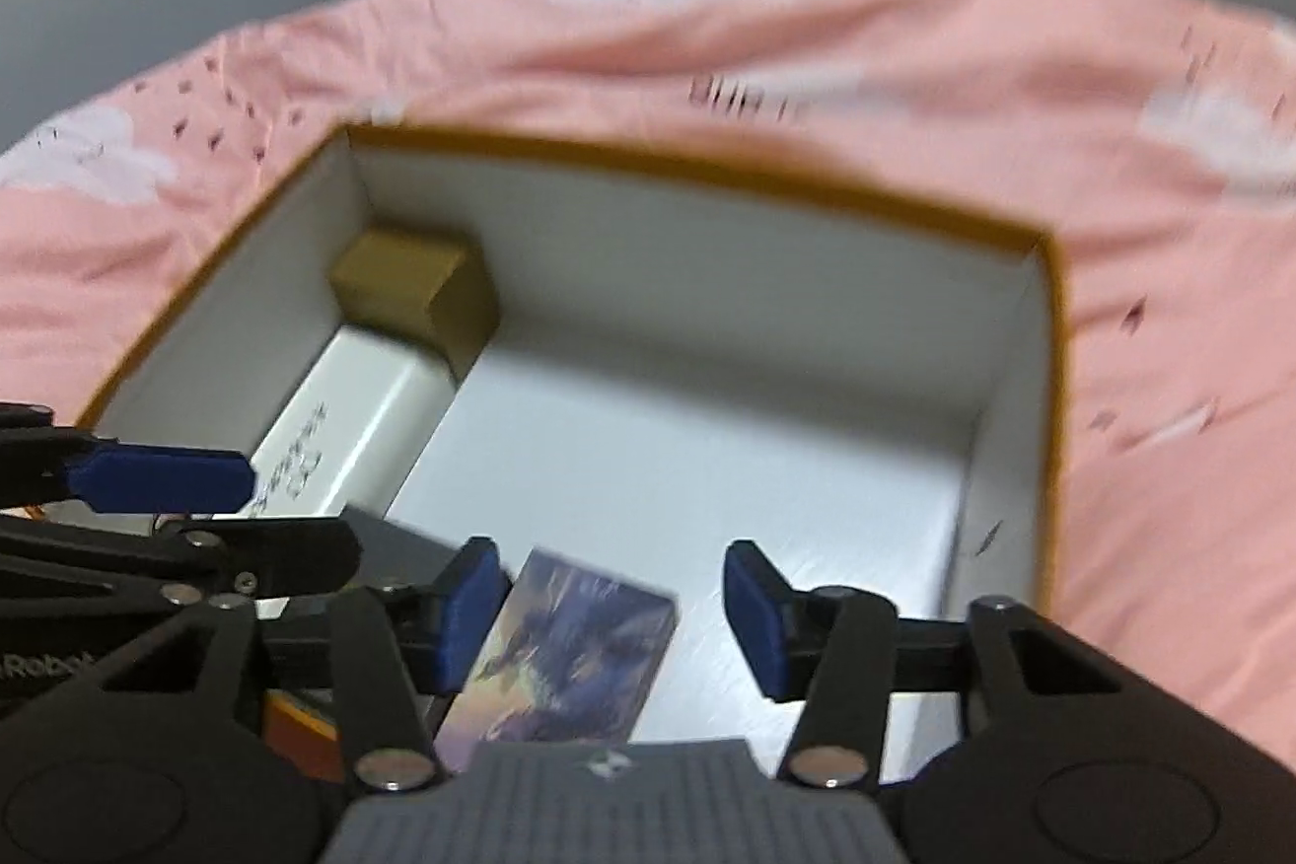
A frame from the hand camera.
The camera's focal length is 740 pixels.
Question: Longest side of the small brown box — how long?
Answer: 8.2 cm.

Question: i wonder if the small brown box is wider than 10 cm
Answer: No.

